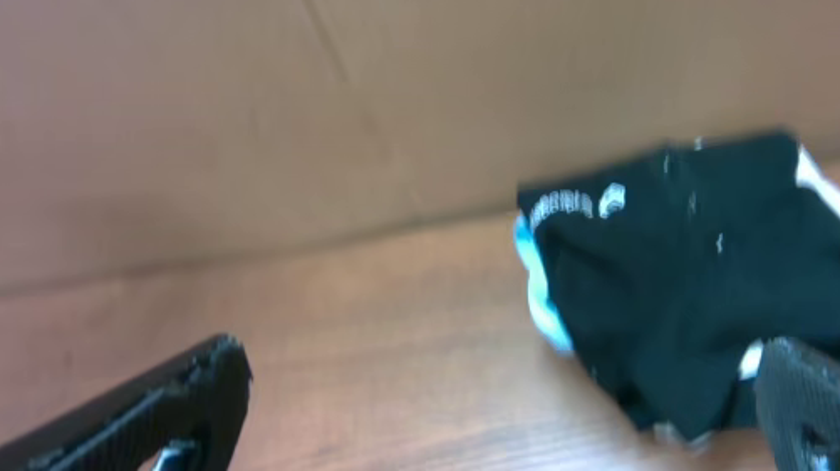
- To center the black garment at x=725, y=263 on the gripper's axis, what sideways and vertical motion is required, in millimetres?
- 160 mm right; 155 mm down.
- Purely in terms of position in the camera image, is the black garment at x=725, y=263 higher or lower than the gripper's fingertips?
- Higher.
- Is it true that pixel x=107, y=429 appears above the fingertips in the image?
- No.
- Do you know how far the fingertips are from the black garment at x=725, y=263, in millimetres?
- ~340 mm.
